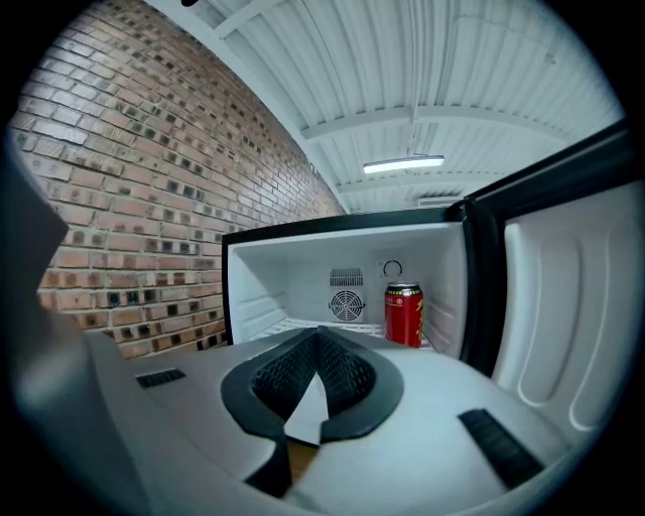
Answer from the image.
Q: what is distance of the red can to the camera
Answer in millimeters. A rough figure will do. Reply in plain English. If it isn't there, say skip.
A: Around 213 mm.
Q: What's the depth to the surface at (428, 231), in millimeters? A rough figure will do. Reply in plain English.
A: I'd estimate 175 mm.
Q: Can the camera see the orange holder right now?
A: no
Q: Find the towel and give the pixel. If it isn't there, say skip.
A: skip
